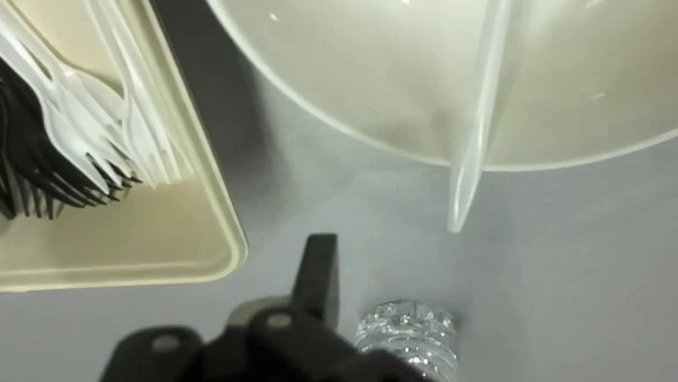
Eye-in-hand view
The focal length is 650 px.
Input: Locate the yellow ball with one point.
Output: I can't see the yellow ball here.
